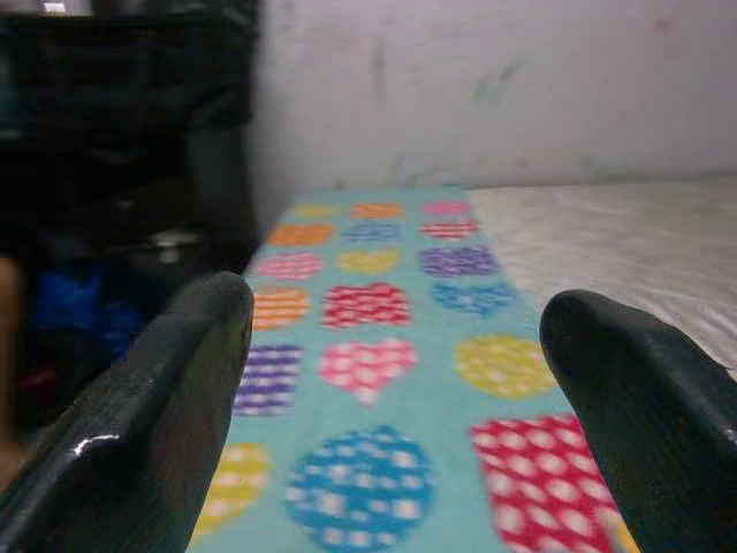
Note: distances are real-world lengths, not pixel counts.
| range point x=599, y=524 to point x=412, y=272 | 20.5 inches. |
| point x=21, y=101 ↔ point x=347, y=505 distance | 41.6 inches. |
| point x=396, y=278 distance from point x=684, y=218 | 26.9 inches. |
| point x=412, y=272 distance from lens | 32.9 inches. |
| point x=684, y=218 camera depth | 40.3 inches. |
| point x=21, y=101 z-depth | 37.7 inches. |
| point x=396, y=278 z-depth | 32.2 inches. |
